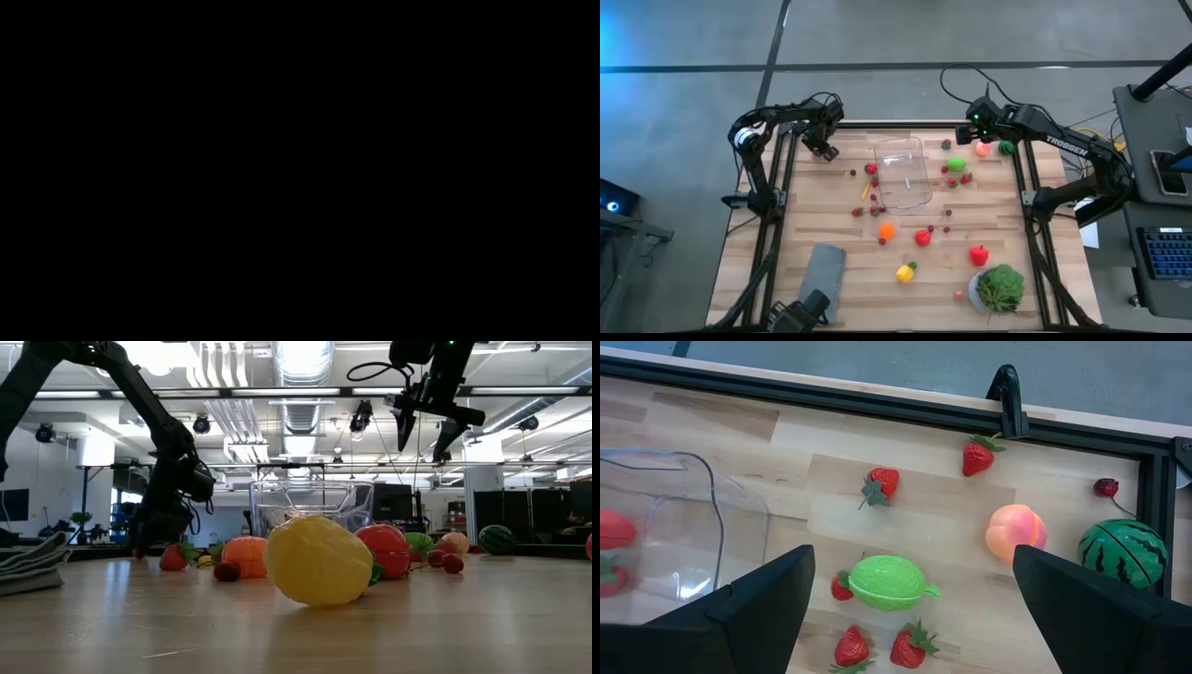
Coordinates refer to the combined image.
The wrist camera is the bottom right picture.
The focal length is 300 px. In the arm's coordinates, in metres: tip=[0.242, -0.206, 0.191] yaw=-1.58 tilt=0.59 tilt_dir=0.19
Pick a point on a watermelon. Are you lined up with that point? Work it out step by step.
Watermelon: at (1124, 553)
Spot straight below the gripper: (931, 567)
Gap right in the image ~ 0.152 m
Gap up in the image ~ 0.009 m
Image right, in the arm's axes = (cos(yaw), sin(yaw)) = (cos(-1.58), sin(-1.58)) = (-0.009, -1.000)
Image up, in the arm's axes = (-sin(yaw), cos(yaw)) = (1.000, -0.009)
Move = gap right * image right + gap up * image up = 0.152 * (-0.009, -1.000) + 0.009 * (1.000, -0.009) = (0.008, -0.152) m
Goal = tip + move = (0.242, -0.206) + (0.008, -0.152) = (0.250, -0.358) m
Distance to move = sqrt(0.008**2 + (-0.152)**2) = 0.152 m
Lined up (within 0.02 m)? 0.152 >= 0.02, so no
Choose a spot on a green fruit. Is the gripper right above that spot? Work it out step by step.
Green fruit: at (887, 583)
Spot straight below the gripper: (931, 567)
Gap right in the image ~ -0.039 m
Gap up in the image ~ -0.014 m
Image right, in the arm's axes = (cos(yaw), sin(yaw)) = (cos(-1.58), sin(-1.58)) = (-0.009, -1.000)
Image up, in the arm's axes = (-sin(yaw), cos(yaw)) = (1.000, -0.009)
Move = gap right * image right + gap up * image up = -0.039 * (-0.009, -1.000) + (-0.014) * (1.000, -0.009) = (-0.014, 0.039) m
Goal = tip + move = (0.242, -0.206) + (-0.014, 0.039) = (0.228, -0.167) m
Distance to move = sqrt((-0.014)**2 + 0.039**2) = 0.041 m
Lined up (within 0.02 m)? 0.041 >= 0.02, so no
